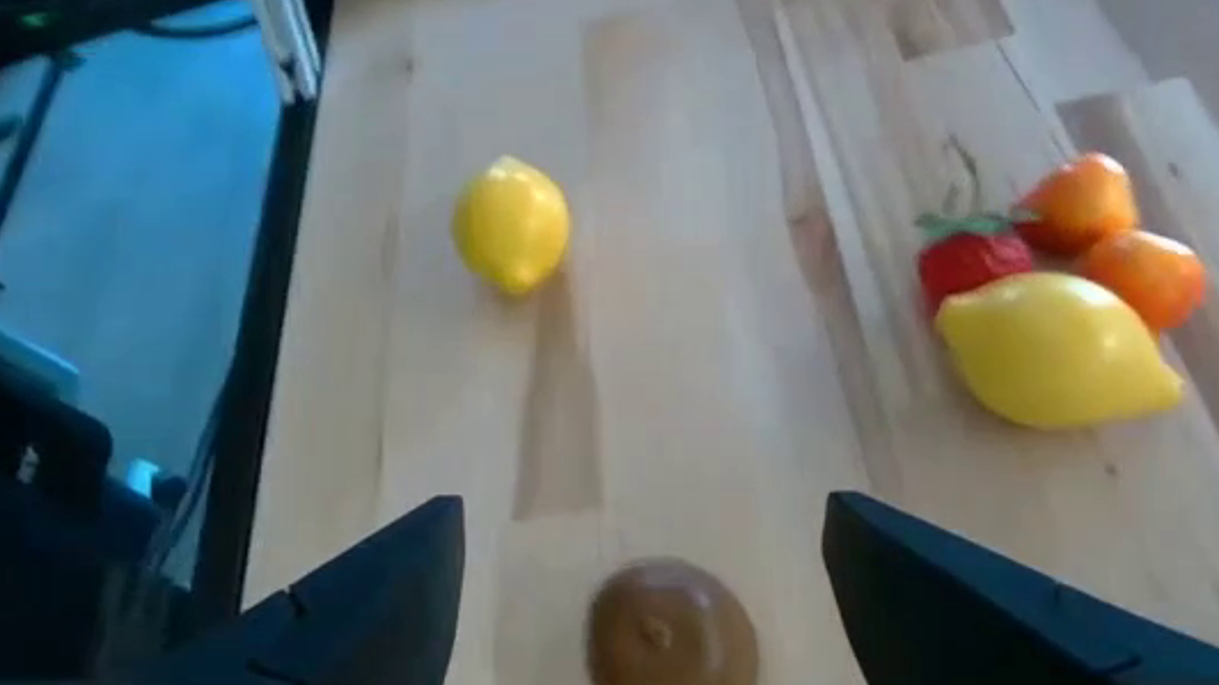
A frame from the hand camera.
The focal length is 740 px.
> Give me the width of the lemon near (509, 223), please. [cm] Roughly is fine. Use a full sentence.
Measured across, the lemon near (509, 223) comes to 4 centimetres.
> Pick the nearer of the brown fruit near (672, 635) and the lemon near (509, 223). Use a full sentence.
Of the brown fruit near (672, 635) and the lemon near (509, 223), the camera is closer to the brown fruit.
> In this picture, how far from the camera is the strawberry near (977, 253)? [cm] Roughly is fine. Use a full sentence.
Relative to the camera, the strawberry near (977, 253) sits at a depth of 22 centimetres.
